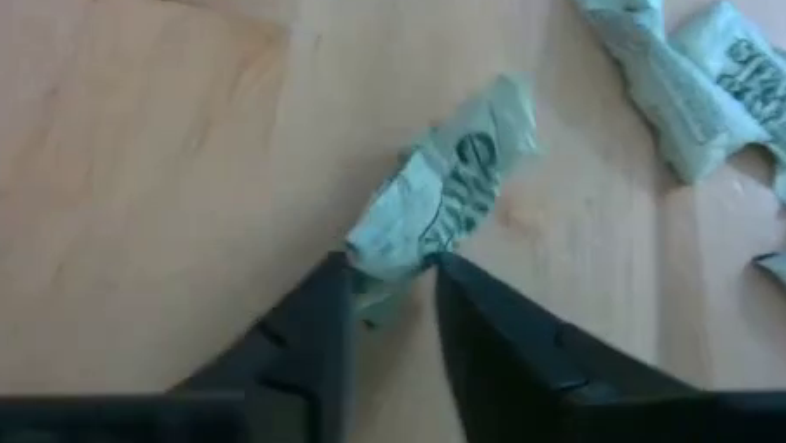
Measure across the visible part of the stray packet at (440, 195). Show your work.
Real size ~ 1.9 cm
Edge pixels: (403, 160), (475, 228)
Size in pixels = sqrt((475 - 403)**2 + (228 - 160)**2) = 99 px
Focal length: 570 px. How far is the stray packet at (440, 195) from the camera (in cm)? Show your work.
Depth = focal length * real size / size in pixels = 570 * 1.9 / 99 = 10.9 cm
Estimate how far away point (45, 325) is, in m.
0.10
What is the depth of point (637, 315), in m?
0.12
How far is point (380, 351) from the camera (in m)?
0.11
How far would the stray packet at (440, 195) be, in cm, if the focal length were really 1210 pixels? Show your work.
Depth = focal length * real size / size in pixels = 1210 * 1.9 / 99 = 23.2 cm
